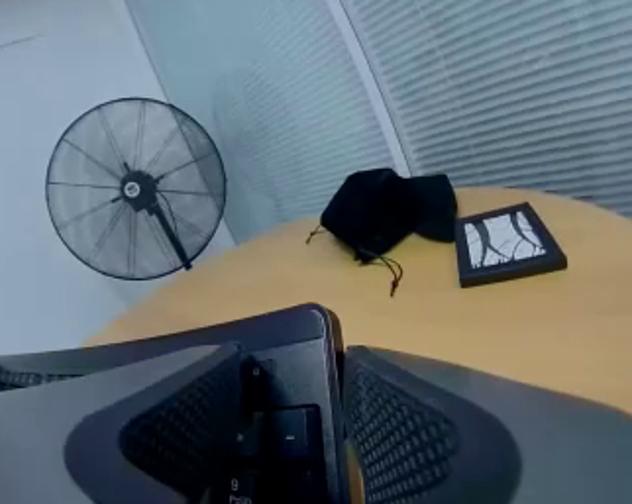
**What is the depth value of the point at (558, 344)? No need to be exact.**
0.20 metres

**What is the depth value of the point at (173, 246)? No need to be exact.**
1.22 metres

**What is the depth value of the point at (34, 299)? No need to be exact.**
1.08 metres

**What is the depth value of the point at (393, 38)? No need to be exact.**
0.53 metres

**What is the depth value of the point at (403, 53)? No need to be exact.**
0.54 metres

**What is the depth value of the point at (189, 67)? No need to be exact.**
1.02 metres

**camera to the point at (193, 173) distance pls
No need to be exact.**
1.12 metres

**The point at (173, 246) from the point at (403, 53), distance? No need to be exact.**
1.13 metres

